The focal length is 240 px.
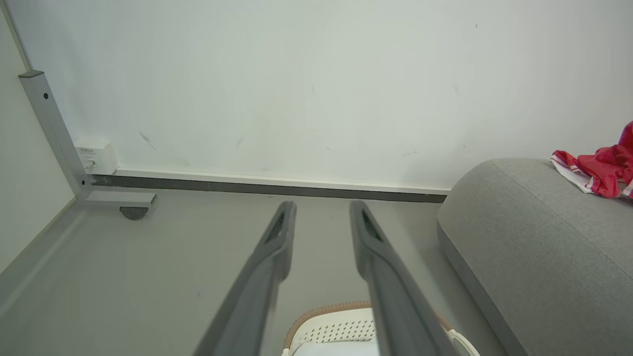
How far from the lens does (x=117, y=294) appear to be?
0.510 metres

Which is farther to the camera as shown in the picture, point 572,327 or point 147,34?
point 147,34

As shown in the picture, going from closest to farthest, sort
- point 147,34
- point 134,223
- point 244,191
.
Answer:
point 147,34, point 134,223, point 244,191

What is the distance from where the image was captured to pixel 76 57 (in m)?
0.559

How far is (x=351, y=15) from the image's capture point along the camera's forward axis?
0.579 meters

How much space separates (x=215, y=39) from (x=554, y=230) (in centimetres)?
83.5

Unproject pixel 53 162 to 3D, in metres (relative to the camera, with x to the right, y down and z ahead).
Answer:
(-0.613, -0.061, 0.528)

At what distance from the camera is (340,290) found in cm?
60.5

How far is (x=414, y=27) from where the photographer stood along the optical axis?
0.611 m

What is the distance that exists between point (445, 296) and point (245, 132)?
0.736 m

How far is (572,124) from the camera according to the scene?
0.837 meters

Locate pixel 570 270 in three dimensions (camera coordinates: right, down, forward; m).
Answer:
(0.435, 0.141, 0.390)

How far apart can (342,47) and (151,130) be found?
593 mm

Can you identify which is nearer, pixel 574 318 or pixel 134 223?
pixel 574 318

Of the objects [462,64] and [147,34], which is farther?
[462,64]

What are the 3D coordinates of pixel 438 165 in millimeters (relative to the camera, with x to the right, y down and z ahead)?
(454, -86, 890)

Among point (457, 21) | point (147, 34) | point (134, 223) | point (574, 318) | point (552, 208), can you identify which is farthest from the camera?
point (134, 223)

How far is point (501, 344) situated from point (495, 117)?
0.677 m

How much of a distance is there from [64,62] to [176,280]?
612mm

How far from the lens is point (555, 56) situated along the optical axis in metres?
0.682

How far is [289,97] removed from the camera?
0.682m

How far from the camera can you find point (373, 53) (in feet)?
2.086

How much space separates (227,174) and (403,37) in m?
0.662
